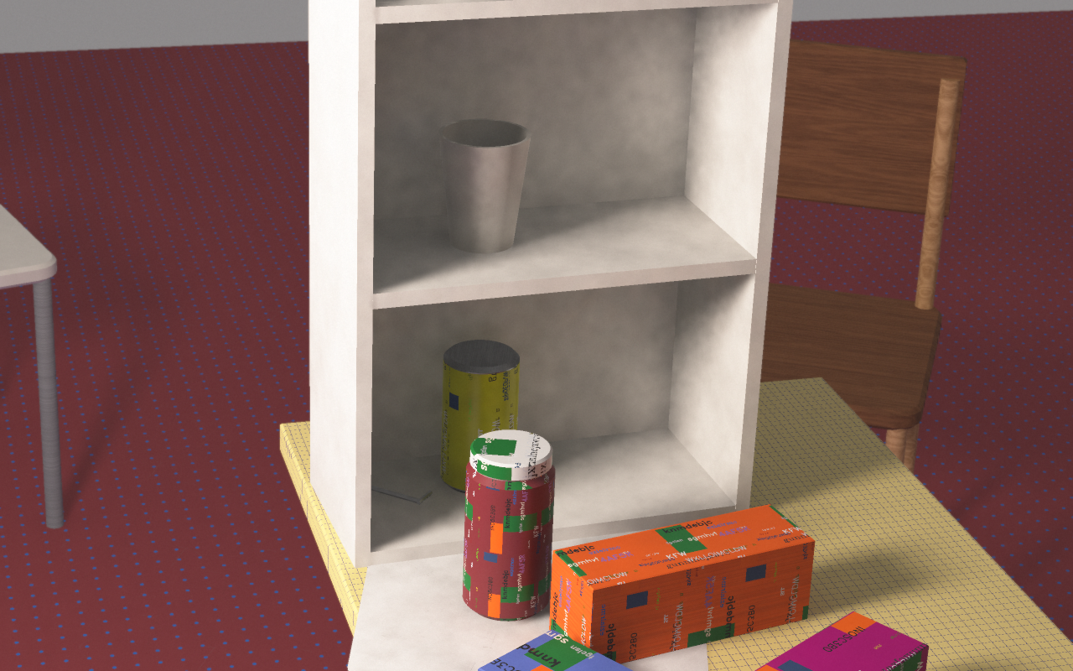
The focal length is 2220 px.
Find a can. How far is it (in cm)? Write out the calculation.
Position in the image: (475, 401)
Edges: (441, 415), (517, 417)
Apparent span = sqrt((517 - 441)^2 + (417 - 415)^2) = 76 px
True span: about 6.5 cm
Distance = focal length * true span / apparent span = 2220 * 6.5 / 76 = 189.9 cm
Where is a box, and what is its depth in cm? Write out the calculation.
Position in the image: (682, 584)
Edges: (550, 614), (813, 558)
Apparent span = sqrt((813 - 550)^2 + (614 - 558)^2) = 269 px
True span: about 21.3 cm
Distance = focal length * true span / apparent span = 2220 * 21.3 / 269 = 175.8 cm
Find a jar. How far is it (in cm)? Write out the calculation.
Position in the image: (508, 525)
Edges: (504, 621), (512, 430)
Apparent span = sqrt((512 - 504)^2 + (621 - 430)^2) = 191 px
True span: about 15.1 cm
Distance = focal length * true span / apparent span = 2220 * 15.1 / 191 = 175.5 cm
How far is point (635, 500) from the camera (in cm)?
193.3
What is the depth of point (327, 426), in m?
1.880
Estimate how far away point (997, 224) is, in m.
5.067
